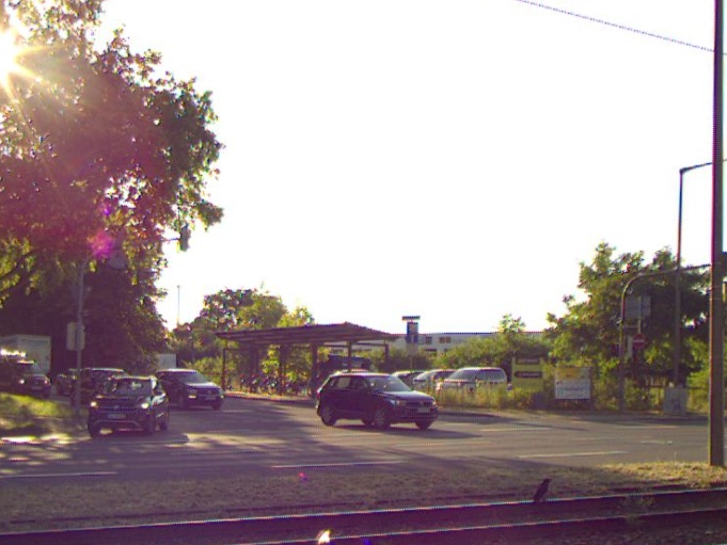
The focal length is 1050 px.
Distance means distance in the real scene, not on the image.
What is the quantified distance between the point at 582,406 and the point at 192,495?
109 ft

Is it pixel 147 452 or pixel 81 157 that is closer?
pixel 147 452

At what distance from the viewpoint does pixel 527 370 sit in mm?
44897

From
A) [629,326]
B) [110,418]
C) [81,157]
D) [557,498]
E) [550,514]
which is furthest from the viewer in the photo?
[629,326]

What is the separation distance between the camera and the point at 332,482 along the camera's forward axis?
12924 mm

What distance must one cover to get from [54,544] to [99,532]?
54cm

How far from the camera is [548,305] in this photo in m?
49.5

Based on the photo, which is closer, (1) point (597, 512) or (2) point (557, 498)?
(1) point (597, 512)

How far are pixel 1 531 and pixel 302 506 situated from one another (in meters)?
3.74

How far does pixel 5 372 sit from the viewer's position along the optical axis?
153 ft

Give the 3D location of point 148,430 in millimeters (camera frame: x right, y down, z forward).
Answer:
(-5592, 3928, 26730)

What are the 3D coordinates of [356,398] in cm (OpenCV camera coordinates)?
(-29, 366, 3174)

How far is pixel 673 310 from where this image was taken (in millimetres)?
46425

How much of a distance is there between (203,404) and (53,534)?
3052 cm

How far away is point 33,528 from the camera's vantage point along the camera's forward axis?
30.2 ft

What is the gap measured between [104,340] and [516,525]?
69.4 metres

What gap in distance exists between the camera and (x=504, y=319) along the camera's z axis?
70545mm

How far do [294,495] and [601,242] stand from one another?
41.1 metres

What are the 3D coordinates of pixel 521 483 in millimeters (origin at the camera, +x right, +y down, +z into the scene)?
(2058, 2695, 14099)

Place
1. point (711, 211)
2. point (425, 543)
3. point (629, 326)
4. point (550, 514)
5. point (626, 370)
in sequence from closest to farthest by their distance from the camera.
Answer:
point (425, 543)
point (550, 514)
point (711, 211)
point (629, 326)
point (626, 370)

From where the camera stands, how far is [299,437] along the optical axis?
2439 cm

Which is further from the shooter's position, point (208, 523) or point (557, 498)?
point (557, 498)

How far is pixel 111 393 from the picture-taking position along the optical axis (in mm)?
27782
